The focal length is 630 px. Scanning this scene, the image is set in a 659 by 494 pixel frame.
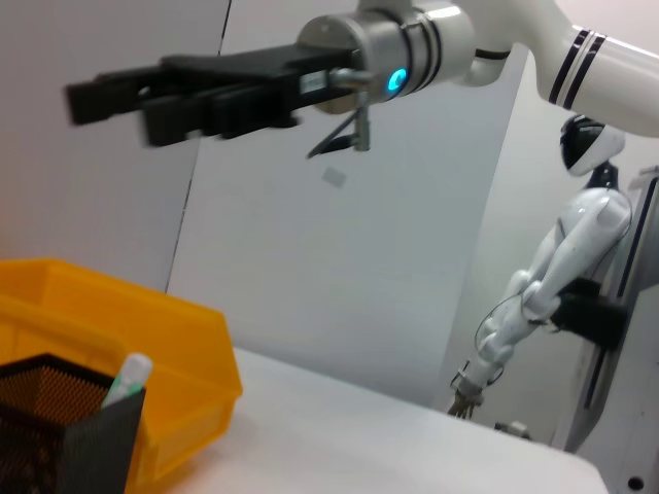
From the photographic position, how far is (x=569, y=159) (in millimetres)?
1962

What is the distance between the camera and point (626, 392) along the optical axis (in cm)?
182.4

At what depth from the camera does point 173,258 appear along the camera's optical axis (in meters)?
0.883

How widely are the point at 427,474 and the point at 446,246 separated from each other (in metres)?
0.316

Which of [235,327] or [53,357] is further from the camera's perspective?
[235,327]

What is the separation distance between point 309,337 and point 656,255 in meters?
1.390

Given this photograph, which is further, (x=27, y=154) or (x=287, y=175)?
(x=287, y=175)

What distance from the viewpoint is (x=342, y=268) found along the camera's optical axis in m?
0.845

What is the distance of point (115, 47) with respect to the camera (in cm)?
63.7

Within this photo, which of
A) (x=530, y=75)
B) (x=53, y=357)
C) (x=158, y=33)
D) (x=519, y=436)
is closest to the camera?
(x=53, y=357)

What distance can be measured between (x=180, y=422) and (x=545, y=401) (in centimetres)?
227.2

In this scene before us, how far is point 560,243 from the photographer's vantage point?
1944 mm

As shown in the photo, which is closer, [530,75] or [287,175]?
[287,175]

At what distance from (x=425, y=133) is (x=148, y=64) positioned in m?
0.350

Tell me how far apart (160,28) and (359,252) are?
36.7cm

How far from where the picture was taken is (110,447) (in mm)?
340

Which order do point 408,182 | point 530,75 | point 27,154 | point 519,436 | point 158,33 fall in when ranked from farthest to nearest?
point 530,75 > point 519,436 > point 408,182 > point 158,33 > point 27,154

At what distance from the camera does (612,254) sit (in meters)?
1.855

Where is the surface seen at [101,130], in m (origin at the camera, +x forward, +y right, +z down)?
(0.650, -0.227, -0.123)

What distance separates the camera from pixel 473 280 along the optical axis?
2.483 m

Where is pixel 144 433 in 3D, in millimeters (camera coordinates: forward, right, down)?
(399, -112, 116)

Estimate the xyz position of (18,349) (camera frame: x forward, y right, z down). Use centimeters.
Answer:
(43.4, -20.9, 6.9)

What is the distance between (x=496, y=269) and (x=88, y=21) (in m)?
2.098
